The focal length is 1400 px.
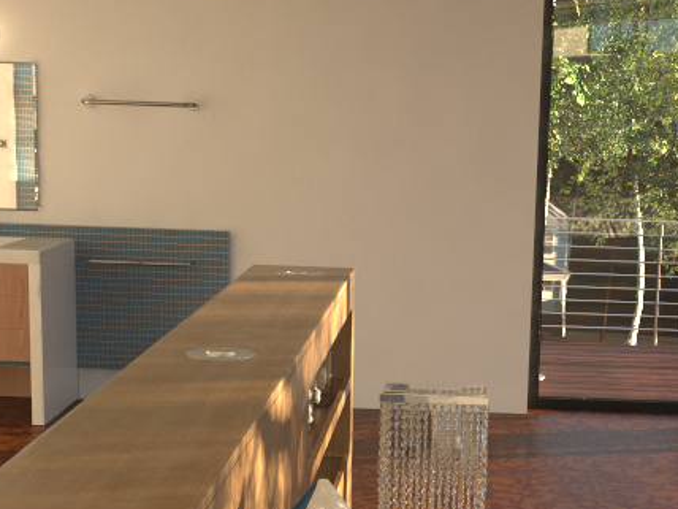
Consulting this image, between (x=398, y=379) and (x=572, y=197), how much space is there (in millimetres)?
1198

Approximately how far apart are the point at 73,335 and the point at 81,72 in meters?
1.21

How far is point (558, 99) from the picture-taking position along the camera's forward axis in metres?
6.55

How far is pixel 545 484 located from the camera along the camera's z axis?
17.8 ft

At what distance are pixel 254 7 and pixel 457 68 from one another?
3.15ft

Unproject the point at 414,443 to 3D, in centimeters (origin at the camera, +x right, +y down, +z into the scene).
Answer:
(17, 42, 310)

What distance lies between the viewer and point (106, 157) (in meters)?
6.67

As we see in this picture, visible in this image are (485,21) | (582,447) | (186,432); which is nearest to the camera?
(186,432)

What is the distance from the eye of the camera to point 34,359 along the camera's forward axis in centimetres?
624

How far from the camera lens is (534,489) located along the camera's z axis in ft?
17.5

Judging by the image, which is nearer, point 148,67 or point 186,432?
point 186,432

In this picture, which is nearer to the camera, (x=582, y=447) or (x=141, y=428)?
(x=141, y=428)

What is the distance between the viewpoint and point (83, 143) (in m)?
6.67

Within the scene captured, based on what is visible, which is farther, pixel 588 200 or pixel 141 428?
pixel 588 200

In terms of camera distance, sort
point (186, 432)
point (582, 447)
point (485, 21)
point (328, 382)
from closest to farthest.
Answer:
1. point (186, 432)
2. point (328, 382)
3. point (582, 447)
4. point (485, 21)

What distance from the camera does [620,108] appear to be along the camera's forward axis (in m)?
6.52

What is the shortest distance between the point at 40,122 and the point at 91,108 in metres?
0.25

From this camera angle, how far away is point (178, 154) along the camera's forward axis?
664 centimetres

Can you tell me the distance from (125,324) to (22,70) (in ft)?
4.07

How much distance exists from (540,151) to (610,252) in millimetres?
586

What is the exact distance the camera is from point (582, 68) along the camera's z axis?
652 cm

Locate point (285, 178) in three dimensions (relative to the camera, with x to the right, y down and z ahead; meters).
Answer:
(-0.24, -0.35, 6.60)

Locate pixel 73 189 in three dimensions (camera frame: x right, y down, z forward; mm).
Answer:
(-1222, -294, 6703)
